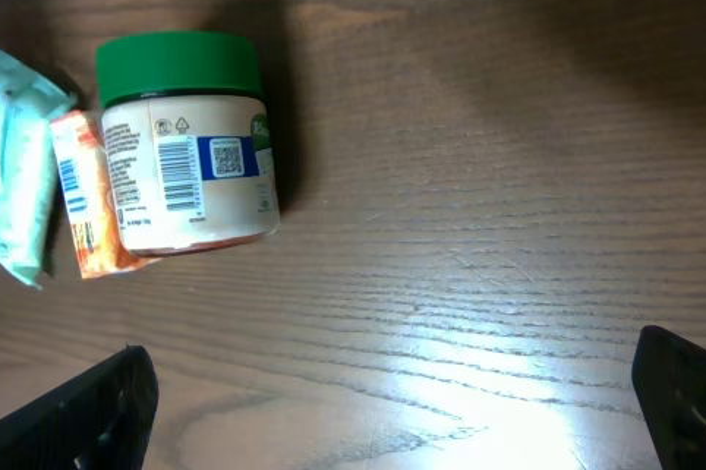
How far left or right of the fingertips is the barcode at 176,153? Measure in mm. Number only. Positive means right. -77
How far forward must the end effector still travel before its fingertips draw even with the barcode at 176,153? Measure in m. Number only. 0.097
